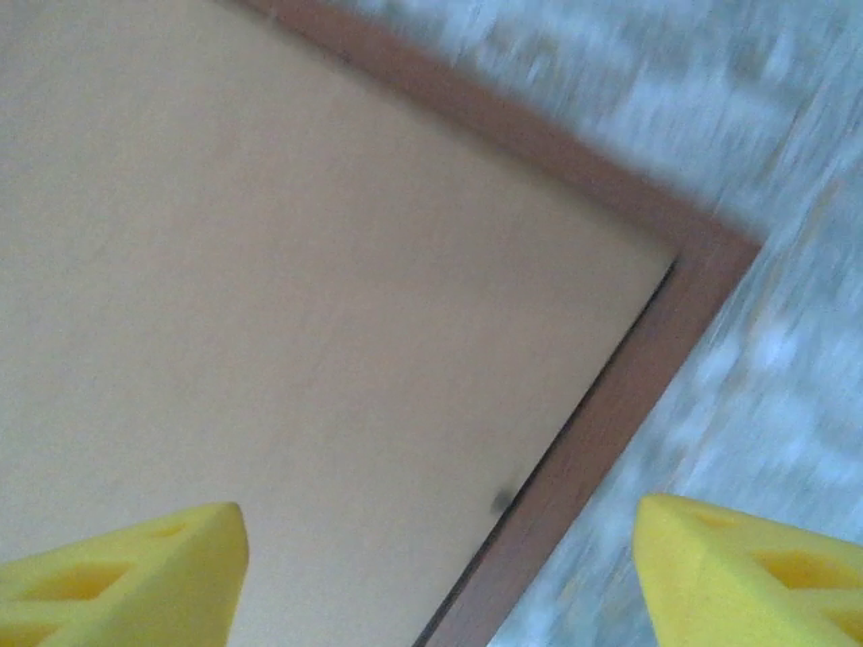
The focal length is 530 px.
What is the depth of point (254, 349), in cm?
18.8
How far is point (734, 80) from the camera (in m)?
0.155
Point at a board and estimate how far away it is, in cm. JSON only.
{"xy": [297, 297], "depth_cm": 18.5}
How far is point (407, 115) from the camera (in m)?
0.176
